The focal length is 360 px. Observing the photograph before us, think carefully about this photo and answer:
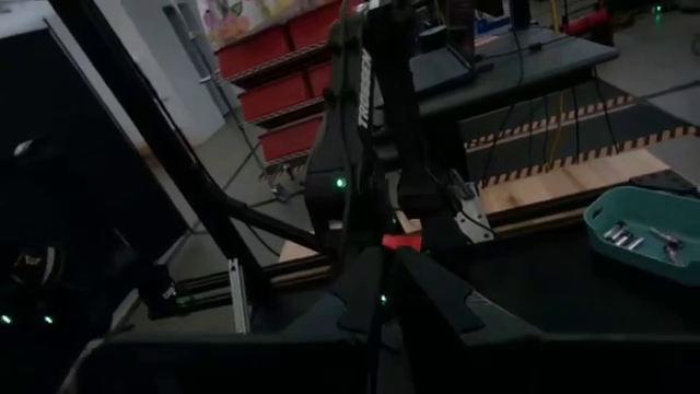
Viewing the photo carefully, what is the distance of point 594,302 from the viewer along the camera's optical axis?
452 millimetres

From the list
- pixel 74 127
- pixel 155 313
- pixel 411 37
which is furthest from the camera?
pixel 74 127

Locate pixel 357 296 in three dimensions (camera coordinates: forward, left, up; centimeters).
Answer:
(7.2, -0.1, -2.0)

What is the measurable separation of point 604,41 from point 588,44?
10.072ft

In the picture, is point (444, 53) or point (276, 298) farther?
point (444, 53)

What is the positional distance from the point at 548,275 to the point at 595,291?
0.061 m

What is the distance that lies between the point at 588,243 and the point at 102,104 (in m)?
3.029

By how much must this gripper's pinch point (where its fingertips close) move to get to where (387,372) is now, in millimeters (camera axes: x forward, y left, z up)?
(361, -36, -214)

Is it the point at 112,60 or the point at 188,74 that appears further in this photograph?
the point at 188,74

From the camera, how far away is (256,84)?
100.53 inches

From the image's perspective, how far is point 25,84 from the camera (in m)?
2.087

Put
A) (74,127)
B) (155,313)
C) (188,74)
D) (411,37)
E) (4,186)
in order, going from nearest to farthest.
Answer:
(411,37), (155,313), (4,186), (74,127), (188,74)

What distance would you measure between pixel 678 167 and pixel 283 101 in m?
2.338

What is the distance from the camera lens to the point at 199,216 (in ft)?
1.970

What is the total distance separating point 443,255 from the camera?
599mm

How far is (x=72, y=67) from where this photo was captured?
2.379 meters

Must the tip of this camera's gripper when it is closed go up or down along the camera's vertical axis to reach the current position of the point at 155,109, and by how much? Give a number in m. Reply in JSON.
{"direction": "up", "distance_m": 0.148}

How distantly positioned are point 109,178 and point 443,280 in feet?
9.638

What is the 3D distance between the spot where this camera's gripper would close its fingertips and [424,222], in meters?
0.468

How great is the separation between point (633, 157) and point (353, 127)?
61.6 centimetres

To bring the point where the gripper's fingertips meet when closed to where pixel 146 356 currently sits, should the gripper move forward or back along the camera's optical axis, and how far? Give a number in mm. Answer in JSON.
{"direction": "back", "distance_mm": 75}

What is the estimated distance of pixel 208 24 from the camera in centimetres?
223.0

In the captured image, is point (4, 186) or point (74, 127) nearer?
point (4, 186)

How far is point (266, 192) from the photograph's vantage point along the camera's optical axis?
10.208 ft

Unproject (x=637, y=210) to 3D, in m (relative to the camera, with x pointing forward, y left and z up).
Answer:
(0.519, -0.421, -0.020)

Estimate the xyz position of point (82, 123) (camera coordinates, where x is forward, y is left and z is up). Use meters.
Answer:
(2.356, 1.813, 0.499)

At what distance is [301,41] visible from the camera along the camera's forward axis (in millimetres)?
2331
